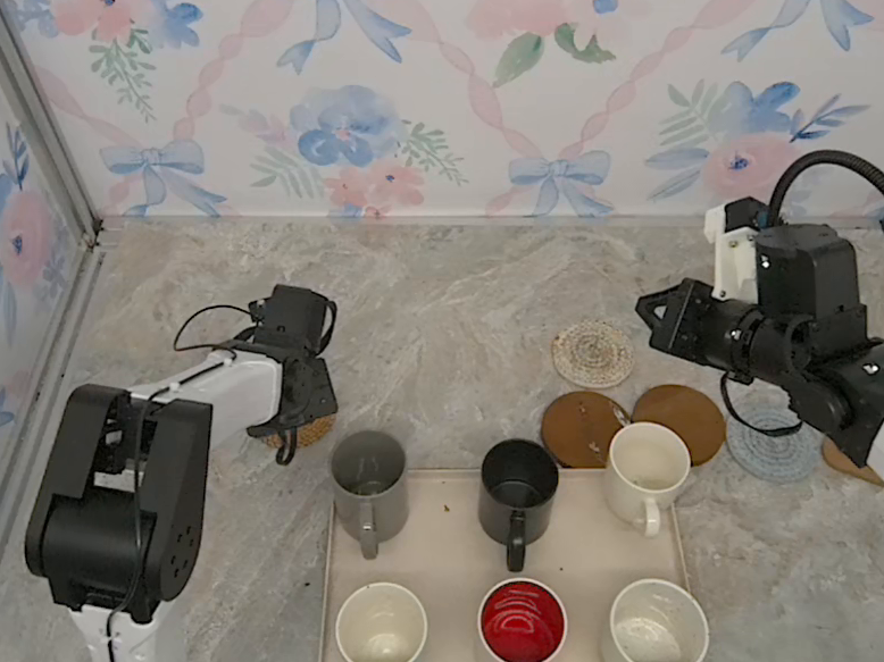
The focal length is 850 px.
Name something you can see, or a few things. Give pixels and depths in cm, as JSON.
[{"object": "white mug blue handle", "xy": [381, 630], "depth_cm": 84.4}, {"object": "grey mug", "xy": [368, 467], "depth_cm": 88.3}, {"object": "beige serving tray", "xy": [589, 553], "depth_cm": 91.8}, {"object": "red inside white mug", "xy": [523, 621], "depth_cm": 85.4}, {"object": "white mug", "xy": [657, 630], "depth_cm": 85.3}]
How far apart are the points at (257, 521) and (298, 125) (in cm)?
52.1
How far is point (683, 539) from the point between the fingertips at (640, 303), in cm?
28.7
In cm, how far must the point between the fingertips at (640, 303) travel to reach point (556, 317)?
32.5
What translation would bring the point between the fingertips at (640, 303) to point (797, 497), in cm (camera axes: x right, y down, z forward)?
21.2, 21.8, 15.1
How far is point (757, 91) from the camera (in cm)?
110.6
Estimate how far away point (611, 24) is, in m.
1.02
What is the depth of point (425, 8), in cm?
101.5
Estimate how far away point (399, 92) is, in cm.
109.6
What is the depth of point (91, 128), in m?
1.14
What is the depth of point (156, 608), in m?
0.55
